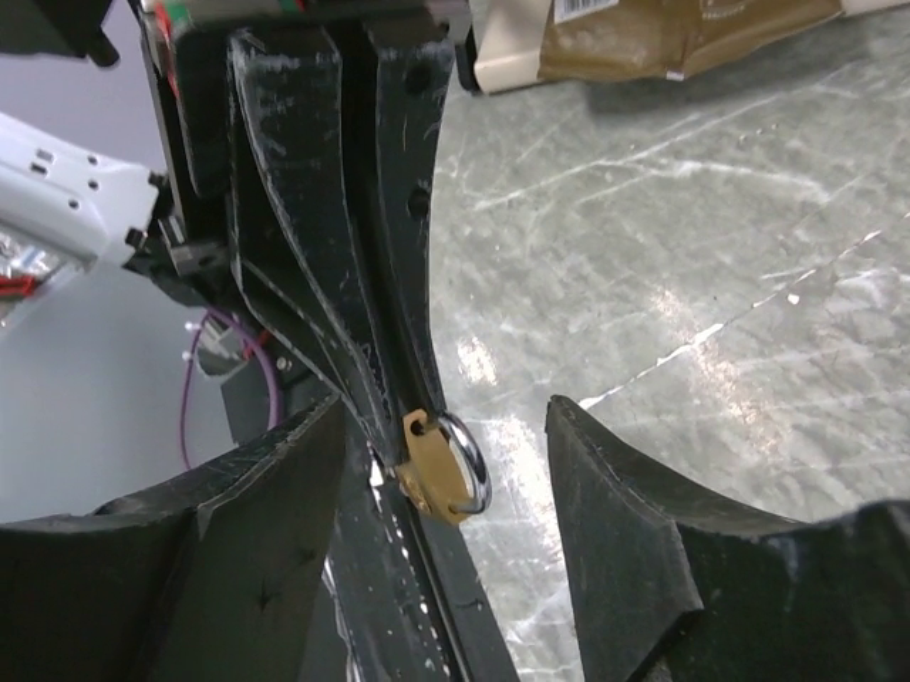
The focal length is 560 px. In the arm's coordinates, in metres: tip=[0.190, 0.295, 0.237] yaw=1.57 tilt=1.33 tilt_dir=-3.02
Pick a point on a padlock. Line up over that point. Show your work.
Padlock: at (434, 482)
Where the gripper would land: (627, 509)
Gap right in the picture ≈ -0.017 m
Gap up in the picture ≈ -0.014 m, ignoring height (the point only appears above the landing spot because of the viewpoint)
Picture right, in the arm's axes = (cos(yaw), sin(yaw)) = (cos(1.57), sin(1.57)) = (0.001, 1.000)
Picture up, in the arm's axes = (-sin(yaw), cos(yaw)) = (-1.000, 0.001)
Move = gap right × picture right + gap up × picture up = -0.017 × (0.001, 1.000) + (-0.014) × (-1.000, 0.001) = (0.014, -0.017) m
Goal = tip + move = (0.190, 0.295) + (0.014, -0.017) = (0.204, 0.278) m
Length of the move = √(0.014² + (-0.017)²) = 0.022 m
Lined up before moving (within 0.02 m)? 0.022 ≥ 0.02, so no
